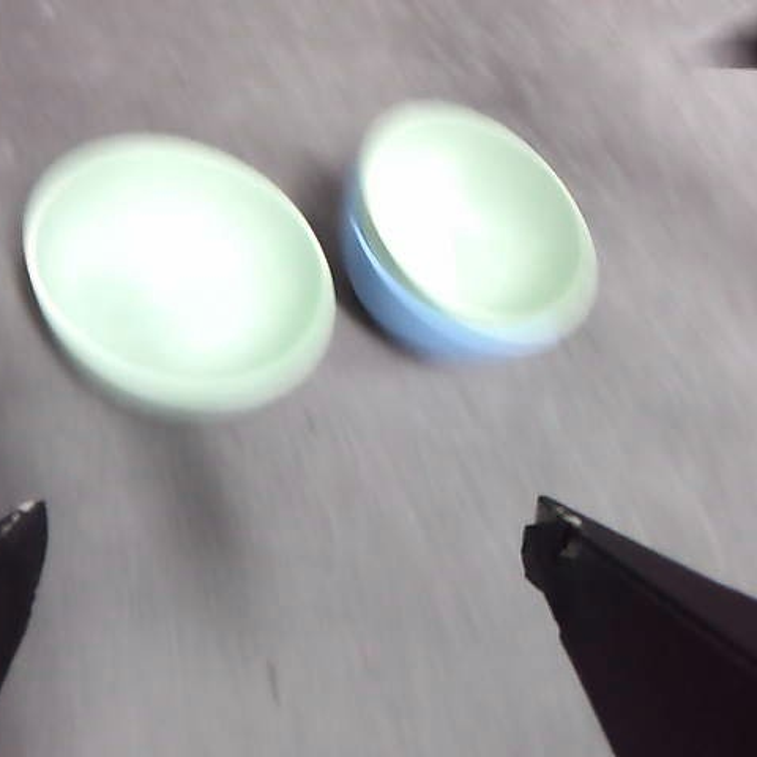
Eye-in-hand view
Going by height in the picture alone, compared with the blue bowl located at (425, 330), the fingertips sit lower.
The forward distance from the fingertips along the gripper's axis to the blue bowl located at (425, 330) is 9.4 inches.
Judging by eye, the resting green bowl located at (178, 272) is 14.7 inches from the camera.
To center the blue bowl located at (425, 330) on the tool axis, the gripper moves 2.7 inches to the right and 1.3 inches down.
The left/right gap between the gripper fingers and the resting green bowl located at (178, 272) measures 2.3 inches to the left.
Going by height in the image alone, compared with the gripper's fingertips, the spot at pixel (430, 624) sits lower.
